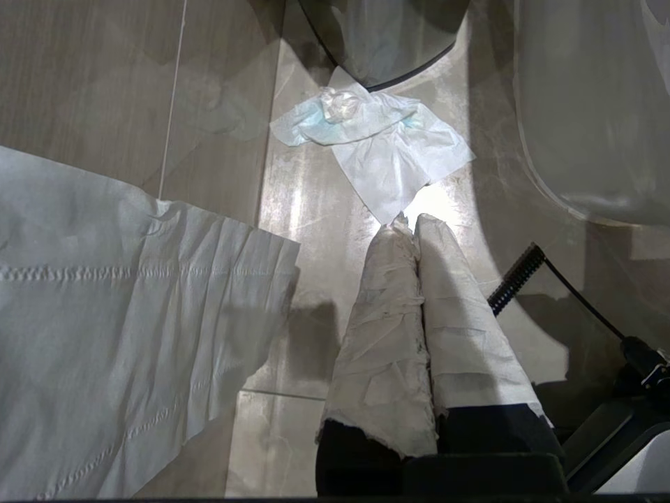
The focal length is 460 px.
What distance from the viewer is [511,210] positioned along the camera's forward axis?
61.7 centimetres

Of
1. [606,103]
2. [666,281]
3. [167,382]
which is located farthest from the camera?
[666,281]

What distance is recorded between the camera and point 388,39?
51.0 centimetres

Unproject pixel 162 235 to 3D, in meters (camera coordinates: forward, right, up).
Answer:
(0.149, -0.055, 0.005)

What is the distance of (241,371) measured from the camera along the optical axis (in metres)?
0.28

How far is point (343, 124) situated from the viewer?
2.057ft

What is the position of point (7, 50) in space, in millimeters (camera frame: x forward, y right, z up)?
(220, -152, 93)

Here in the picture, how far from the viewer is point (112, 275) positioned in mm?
126

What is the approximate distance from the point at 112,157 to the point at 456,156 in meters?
0.45

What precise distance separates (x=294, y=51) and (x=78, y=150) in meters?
0.45

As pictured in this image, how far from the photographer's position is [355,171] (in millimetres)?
631

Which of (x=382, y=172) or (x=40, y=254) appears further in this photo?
(x=382, y=172)

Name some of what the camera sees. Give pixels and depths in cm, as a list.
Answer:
- crumpled tissue (375, 140): 62.5 cm
- tiled floor (61, 84): 25.4 cm

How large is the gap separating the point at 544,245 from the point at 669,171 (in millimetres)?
306

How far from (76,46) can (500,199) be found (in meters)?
0.52

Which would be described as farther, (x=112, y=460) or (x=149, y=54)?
(x=149, y=54)

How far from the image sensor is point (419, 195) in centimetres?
62.3

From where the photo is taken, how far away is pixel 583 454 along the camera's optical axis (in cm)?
39.3
